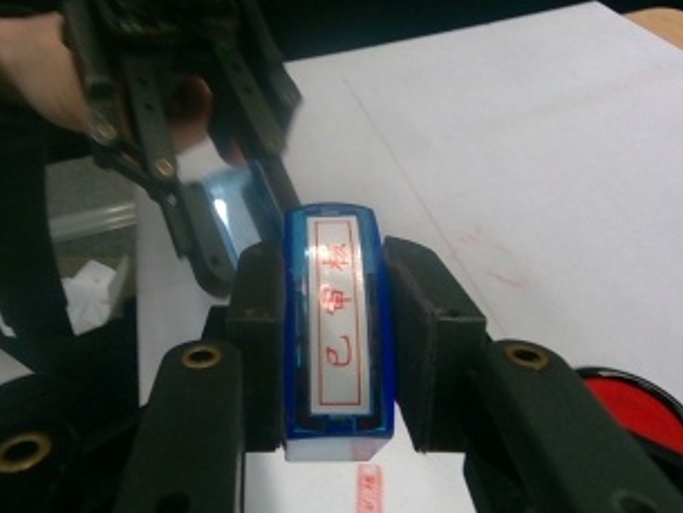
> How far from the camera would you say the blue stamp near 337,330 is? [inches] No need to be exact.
3 inches
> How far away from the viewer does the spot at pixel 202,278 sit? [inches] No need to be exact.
6 inches
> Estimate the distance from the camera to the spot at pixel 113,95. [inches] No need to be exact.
6 inches
